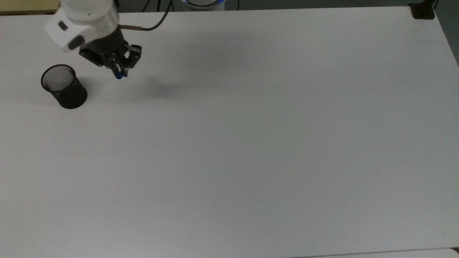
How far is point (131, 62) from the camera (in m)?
0.714
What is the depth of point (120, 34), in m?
0.637
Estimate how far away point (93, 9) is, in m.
0.533
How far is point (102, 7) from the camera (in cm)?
54.2
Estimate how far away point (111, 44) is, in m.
0.627
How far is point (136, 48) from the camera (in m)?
0.690
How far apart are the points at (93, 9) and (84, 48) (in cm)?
17.3
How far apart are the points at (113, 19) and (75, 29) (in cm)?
6.7
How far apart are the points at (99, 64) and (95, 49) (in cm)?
9.3
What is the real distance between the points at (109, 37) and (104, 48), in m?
0.029
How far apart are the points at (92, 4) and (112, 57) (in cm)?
18.3
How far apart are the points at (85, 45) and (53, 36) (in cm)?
12.3
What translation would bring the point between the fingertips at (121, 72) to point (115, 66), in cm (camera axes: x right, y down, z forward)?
-0.8, -1.3, -1.9
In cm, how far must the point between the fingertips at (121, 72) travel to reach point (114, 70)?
2.7
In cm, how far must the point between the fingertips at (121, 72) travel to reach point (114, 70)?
2.7
